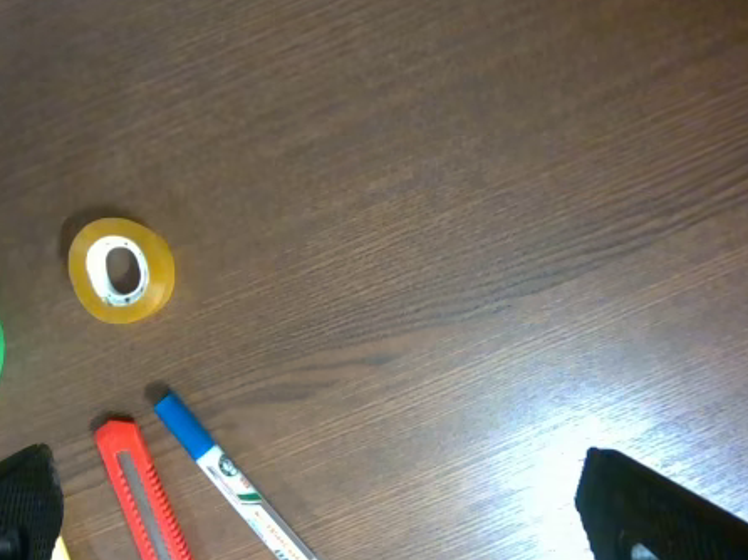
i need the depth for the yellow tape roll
0.291 metres.
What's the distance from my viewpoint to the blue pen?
0.300 metres.
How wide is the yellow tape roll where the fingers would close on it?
0.055 metres.
